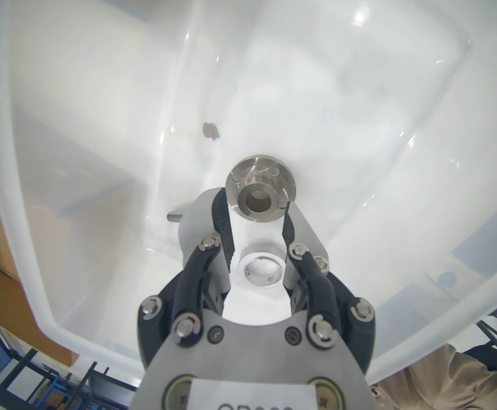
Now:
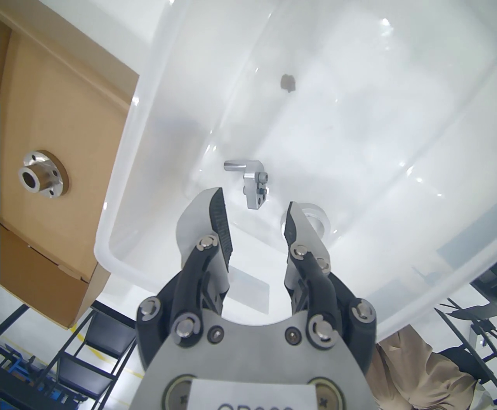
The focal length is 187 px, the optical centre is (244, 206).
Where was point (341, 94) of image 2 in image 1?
[270, 132]
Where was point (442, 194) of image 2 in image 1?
[415, 219]
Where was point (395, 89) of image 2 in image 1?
[331, 115]
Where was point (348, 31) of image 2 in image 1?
[261, 62]
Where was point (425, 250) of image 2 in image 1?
[408, 277]
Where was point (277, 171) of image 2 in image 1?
hidden
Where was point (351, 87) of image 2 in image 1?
[279, 123]
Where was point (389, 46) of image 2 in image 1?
[314, 67]
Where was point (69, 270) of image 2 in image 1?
hidden
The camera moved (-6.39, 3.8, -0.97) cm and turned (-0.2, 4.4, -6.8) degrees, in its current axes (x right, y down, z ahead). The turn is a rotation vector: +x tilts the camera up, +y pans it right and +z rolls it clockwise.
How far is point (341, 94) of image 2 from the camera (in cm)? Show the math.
Match in image 1: (270, 132)
Lens distortion: small
Without the rotation = (270, 132) rotated by (0.2, -4.4, 6.8) degrees = (264, 135)
Disparity in x = 264 - 341 = -77 px
Pixels from centre = 264 - 244 = 20 px
Depth = (focal length * move right - pixels from centre * move ahead) / disparity = (187 * (-6.39) - 20 * (-0.97)) / (-77) = (-1194.93 - (-19.4)) / (-77) = -1175.53 / (-77) = 15.3 cm
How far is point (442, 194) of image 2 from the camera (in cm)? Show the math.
Match in image 1: (415, 219)
Lens distortion: too large to triangulate
Estimated depth ~ 16.8 cm
